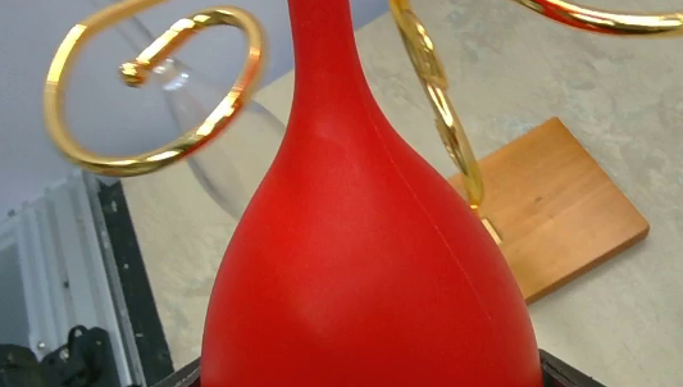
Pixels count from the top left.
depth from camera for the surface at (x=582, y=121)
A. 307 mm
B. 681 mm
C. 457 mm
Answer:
C
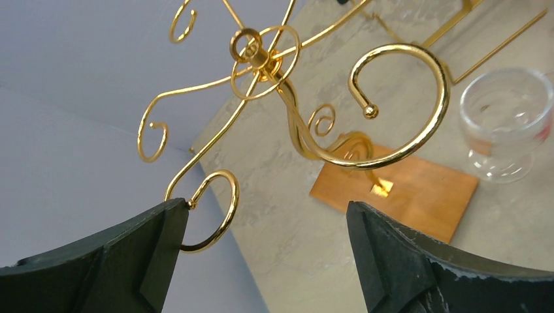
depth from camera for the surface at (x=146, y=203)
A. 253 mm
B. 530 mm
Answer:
B
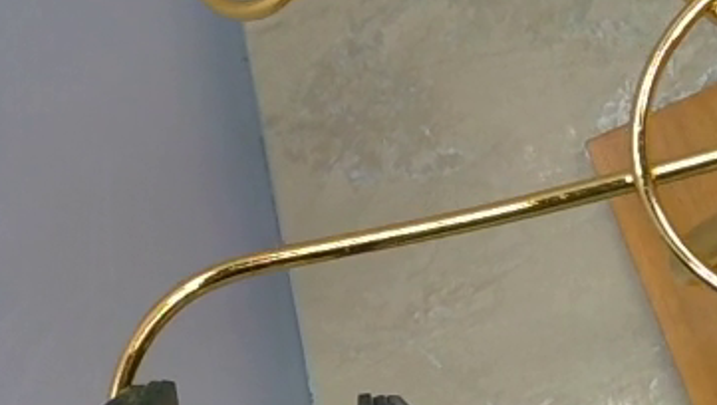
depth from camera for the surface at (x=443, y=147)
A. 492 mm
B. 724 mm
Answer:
A
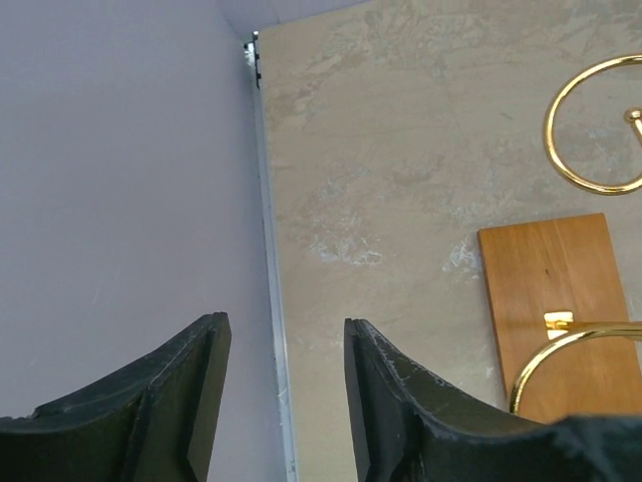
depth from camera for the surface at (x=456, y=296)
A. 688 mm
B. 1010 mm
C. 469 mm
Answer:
C
